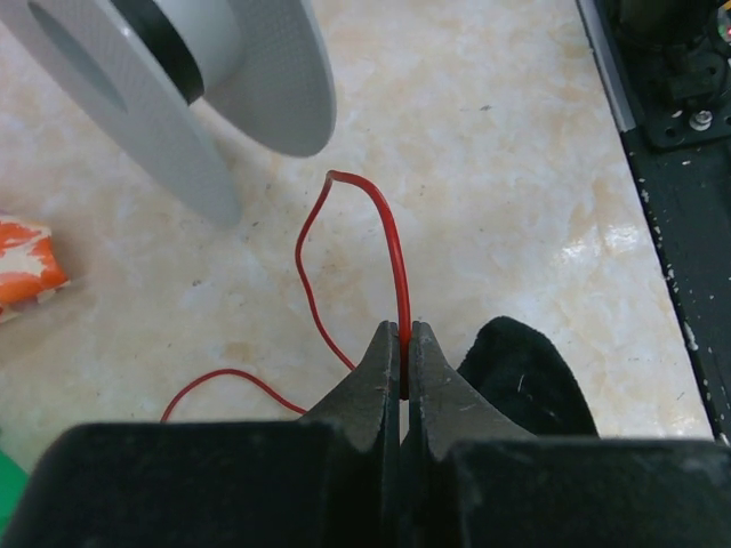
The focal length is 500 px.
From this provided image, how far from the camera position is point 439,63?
1.196 ft

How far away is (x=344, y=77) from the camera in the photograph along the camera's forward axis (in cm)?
37.4

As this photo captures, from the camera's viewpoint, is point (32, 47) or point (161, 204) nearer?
point (32, 47)

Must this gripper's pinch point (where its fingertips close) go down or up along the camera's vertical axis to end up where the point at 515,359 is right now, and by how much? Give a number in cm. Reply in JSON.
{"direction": "down", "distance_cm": 2.3}

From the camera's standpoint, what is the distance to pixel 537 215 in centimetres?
32.1

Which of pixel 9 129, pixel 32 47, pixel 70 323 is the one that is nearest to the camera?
pixel 32 47

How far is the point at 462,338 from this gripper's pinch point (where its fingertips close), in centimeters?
16.6

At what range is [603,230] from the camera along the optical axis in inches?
12.22

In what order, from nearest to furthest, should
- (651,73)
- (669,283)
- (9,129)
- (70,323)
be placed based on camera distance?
(669,283) → (651,73) → (70,323) → (9,129)

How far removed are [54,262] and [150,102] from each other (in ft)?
0.576

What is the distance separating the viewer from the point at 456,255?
1.056 ft

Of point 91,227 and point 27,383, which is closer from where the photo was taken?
point 27,383

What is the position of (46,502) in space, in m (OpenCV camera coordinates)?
(-0.020, 0.015, 0.033)

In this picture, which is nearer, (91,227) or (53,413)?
(53,413)

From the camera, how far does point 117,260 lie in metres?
0.360

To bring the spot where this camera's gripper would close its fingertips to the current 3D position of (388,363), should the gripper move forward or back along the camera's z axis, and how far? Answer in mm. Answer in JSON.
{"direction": "back", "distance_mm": 40}

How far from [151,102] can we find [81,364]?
0.226 meters

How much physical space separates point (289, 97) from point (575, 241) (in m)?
0.197

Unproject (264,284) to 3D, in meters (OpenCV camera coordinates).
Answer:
(-0.067, 0.007, 0.338)

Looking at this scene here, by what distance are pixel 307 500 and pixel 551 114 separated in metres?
0.359

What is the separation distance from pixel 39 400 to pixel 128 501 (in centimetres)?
37.3

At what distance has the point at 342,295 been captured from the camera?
32.7 centimetres

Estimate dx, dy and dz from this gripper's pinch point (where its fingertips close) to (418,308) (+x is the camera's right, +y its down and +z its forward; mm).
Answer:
(22, 3, 168)

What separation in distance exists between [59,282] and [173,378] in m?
0.091

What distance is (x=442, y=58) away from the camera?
0.365 meters

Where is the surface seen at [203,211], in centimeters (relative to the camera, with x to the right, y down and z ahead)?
(-8.4, -3.3, 26.8)

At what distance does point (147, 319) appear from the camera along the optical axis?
1.130 ft
